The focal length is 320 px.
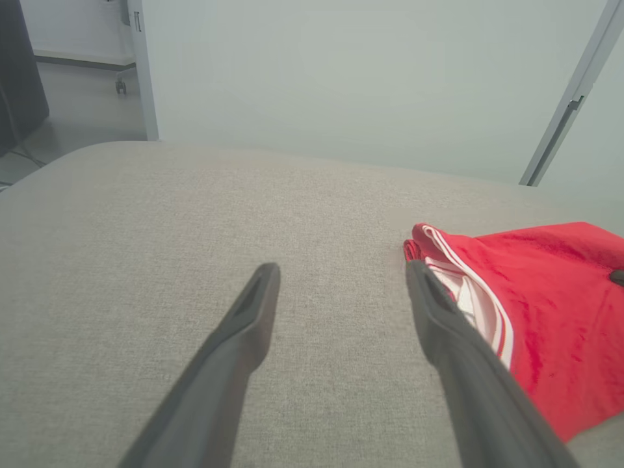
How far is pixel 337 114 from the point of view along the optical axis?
0.73 meters

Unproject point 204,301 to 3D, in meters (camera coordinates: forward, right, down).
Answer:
(0.243, -0.078, 0.050)

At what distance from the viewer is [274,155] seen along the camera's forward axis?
0.47 meters

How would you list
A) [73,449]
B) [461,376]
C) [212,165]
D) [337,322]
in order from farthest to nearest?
[212,165]
[337,322]
[73,449]
[461,376]

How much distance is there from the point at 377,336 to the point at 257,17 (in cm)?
64.5

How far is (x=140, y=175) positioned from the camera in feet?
1.28

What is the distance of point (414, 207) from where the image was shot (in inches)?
14.69

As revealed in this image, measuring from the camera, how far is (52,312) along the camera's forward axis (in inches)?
9.04

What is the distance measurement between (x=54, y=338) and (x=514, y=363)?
29.2 centimetres

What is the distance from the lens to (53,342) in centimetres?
21.3

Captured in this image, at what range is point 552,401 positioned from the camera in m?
0.18

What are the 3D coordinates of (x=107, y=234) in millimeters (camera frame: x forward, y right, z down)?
(295, -178, 0)

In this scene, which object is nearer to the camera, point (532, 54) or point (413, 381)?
point (413, 381)

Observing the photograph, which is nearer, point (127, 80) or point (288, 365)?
point (288, 365)

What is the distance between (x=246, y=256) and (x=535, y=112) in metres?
0.80

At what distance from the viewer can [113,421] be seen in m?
0.18

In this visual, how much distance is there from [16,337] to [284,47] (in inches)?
24.94

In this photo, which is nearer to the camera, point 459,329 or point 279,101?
point 459,329

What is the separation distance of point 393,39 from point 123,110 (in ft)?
5.43

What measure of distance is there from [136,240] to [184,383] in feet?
0.85

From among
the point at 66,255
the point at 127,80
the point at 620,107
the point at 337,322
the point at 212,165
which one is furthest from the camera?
the point at 127,80

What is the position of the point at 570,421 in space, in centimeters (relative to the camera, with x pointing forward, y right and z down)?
(17.9, 16.0, 11.7)

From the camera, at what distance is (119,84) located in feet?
6.44
